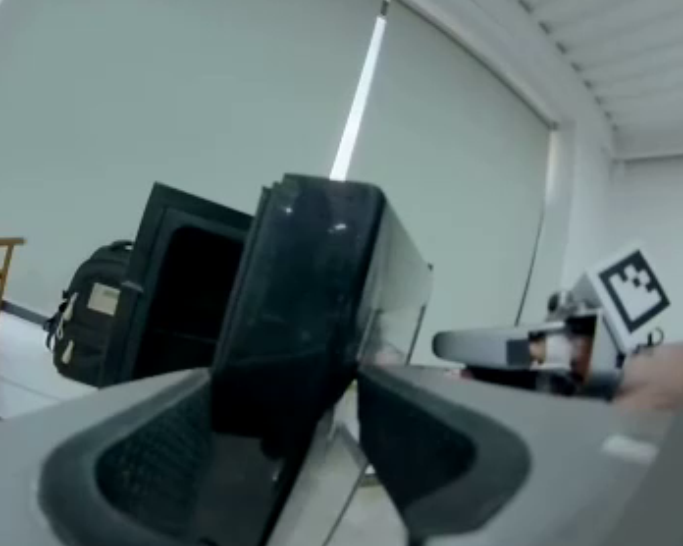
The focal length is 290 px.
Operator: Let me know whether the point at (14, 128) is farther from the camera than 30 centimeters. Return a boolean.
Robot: true
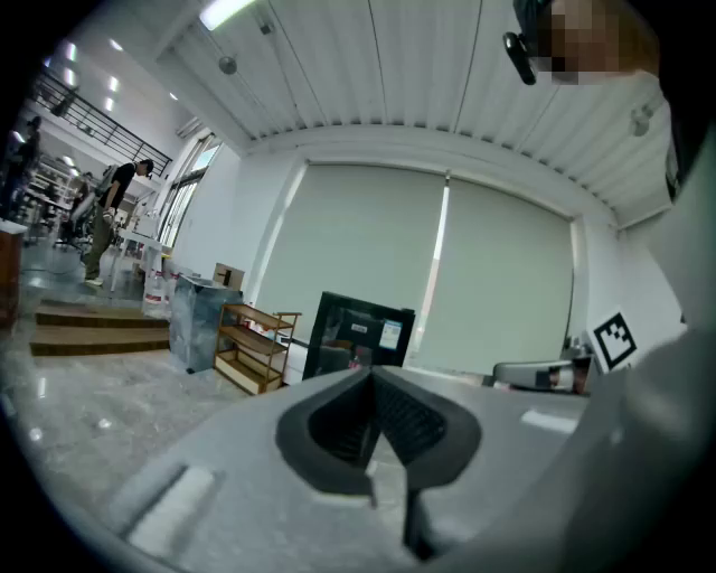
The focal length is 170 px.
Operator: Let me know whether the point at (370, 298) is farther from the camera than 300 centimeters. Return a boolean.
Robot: false
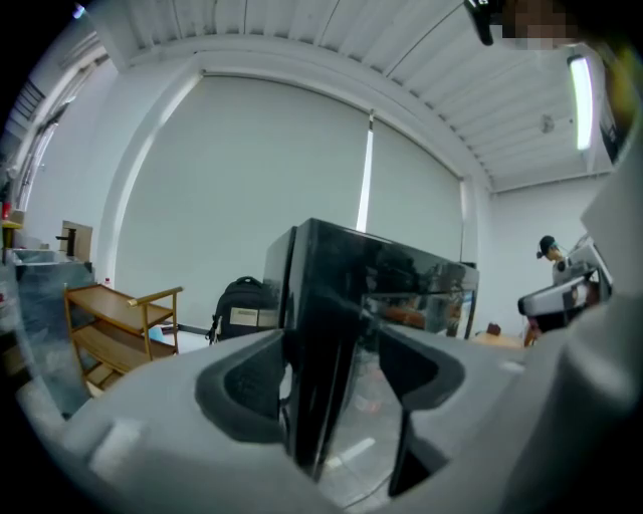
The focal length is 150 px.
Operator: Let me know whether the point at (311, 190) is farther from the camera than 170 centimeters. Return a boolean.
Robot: false
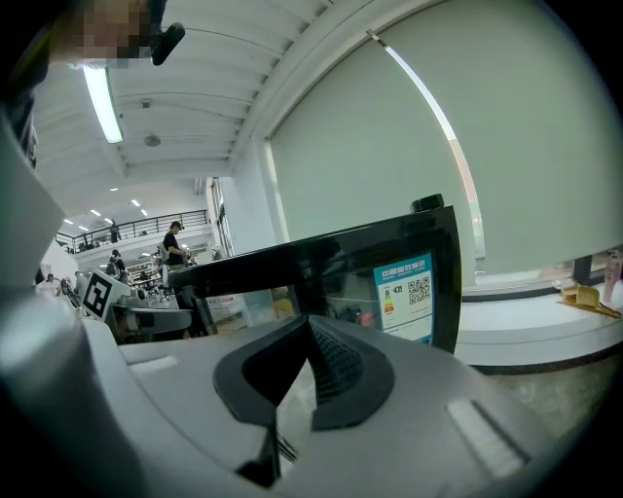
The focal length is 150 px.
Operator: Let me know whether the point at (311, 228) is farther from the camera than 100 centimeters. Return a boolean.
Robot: true
